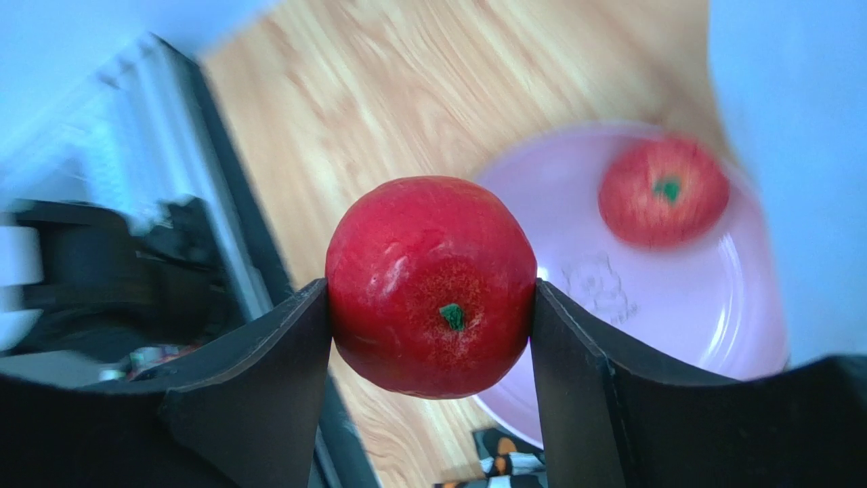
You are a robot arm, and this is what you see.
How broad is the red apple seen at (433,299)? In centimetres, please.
5.9 cm

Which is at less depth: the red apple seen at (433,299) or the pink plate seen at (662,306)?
the red apple

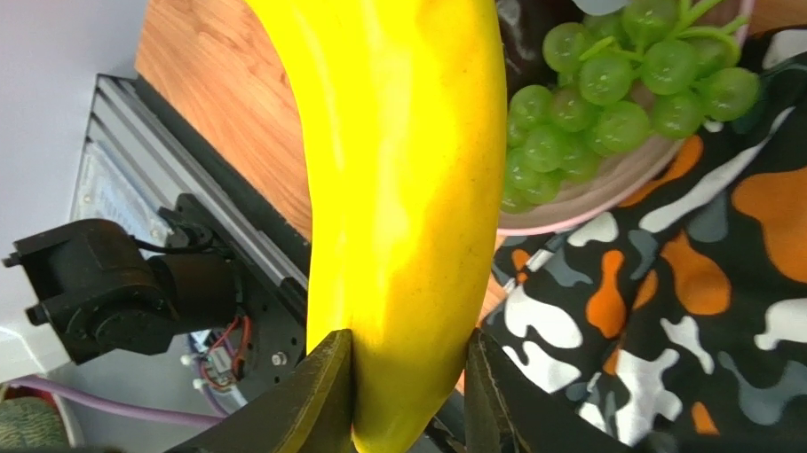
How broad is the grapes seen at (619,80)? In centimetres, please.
2.0 cm

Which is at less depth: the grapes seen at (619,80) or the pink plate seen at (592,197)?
the grapes

